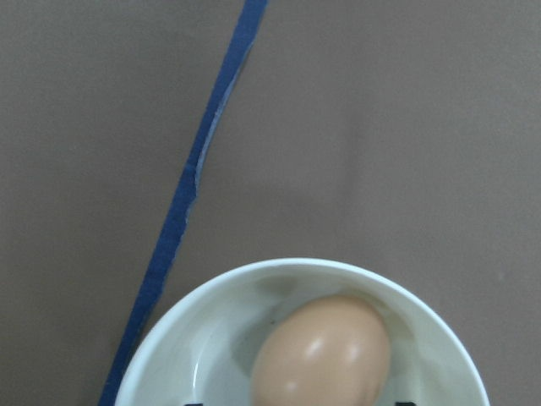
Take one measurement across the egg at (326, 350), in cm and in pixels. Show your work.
Actual span ≈ 5.1 cm
Opposite edges: (259, 350), (390, 350)
Span in the image = 390 - 259 = 131 px
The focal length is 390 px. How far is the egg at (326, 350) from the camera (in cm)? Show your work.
Distance = focal length × actual span / span in the image = 390 × 5.1 / 131 = 15.2 cm
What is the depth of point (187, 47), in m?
0.18
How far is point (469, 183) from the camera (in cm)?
17.4
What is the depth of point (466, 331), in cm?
17.1
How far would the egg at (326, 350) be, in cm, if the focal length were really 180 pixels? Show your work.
Distance = focal length × actual span / span in the image = 180 × 5.1 / 131 = 7.0 cm
